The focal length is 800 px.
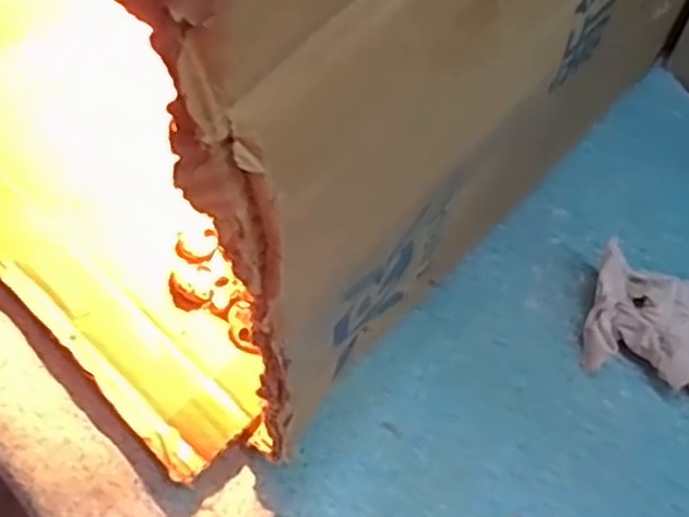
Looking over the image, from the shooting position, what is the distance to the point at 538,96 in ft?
1.038

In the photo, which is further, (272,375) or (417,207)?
(417,207)

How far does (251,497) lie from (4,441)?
0.110 meters

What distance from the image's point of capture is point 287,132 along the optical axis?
0.565ft

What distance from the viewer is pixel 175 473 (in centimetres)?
33.6

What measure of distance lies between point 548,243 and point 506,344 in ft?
0.206

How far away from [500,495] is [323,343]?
115 mm

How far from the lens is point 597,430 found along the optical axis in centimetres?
36.0

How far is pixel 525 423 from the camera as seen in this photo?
0.362 m

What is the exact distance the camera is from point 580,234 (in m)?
0.411

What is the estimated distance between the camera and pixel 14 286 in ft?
1.268

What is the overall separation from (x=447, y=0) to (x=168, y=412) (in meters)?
0.227

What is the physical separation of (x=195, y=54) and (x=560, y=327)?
28.4cm

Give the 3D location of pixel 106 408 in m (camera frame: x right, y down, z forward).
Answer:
(-0.103, 0.064, 0.359)

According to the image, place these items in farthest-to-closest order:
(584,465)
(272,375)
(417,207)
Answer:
(584,465) > (417,207) > (272,375)

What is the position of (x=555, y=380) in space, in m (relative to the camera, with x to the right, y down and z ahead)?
(0.098, 0.056, 0.373)

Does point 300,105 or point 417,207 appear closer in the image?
point 300,105

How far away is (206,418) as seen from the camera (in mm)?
349

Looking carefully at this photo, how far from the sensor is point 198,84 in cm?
14.8

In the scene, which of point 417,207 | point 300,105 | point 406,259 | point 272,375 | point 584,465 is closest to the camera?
point 300,105

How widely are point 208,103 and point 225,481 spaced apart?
23.4cm

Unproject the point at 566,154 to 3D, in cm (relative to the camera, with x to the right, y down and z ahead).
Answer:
(12.1, -5.6, 42.9)

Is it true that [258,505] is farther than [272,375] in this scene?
Yes
